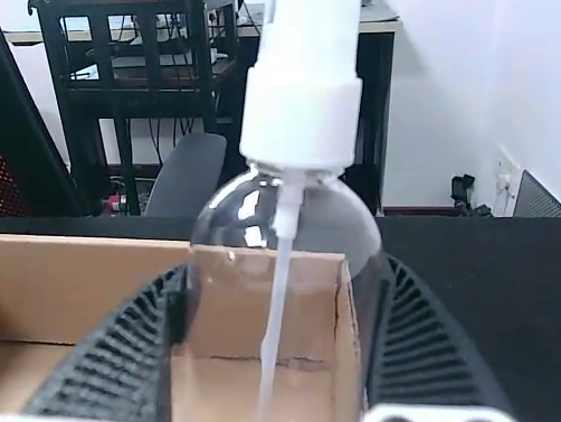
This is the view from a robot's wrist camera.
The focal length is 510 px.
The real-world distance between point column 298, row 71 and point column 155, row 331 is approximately 6 cm.
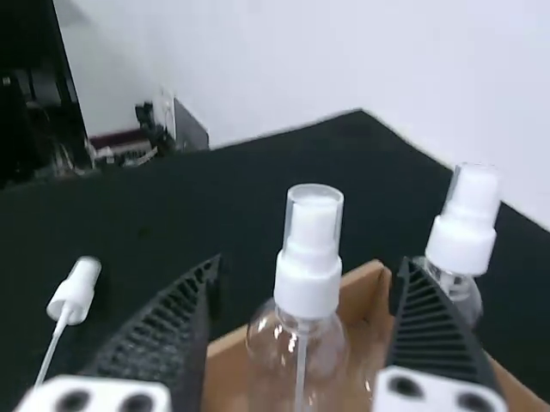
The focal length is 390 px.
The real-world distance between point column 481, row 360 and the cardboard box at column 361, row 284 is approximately 14 cm.
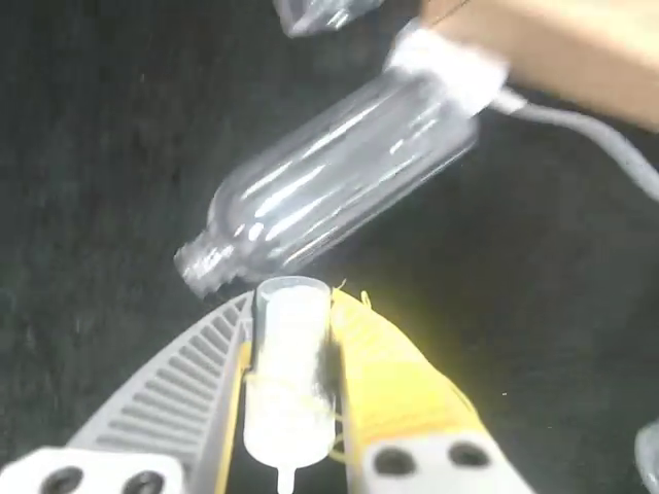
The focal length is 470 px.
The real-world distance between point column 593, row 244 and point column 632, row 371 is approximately 7 cm.
